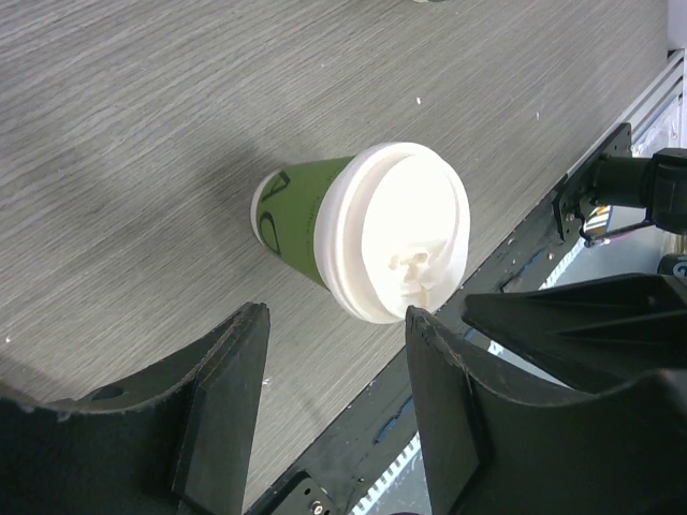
the spot at column 397, row 29 further from lens than the lidded green cup @ column 365, row 231 Yep
The spot at column 170, row 412 closer than the spot at column 327, row 107? Yep
Is the spot at column 478, row 456 more distant from the camera than 10cm? Nope
Let me know the depth of the spot at column 112, row 332. Approx. 23.8cm
How long would a straight line from the spot at column 112, row 332 to the lidded green cup @ column 365, row 231 be? Approx. 16.3cm
Tell me if the spot at column 615, row 168 is nearer to the camera than 100cm. Yep
Is the spot at column 474, row 342 in excess of 20cm from the lens? Yep
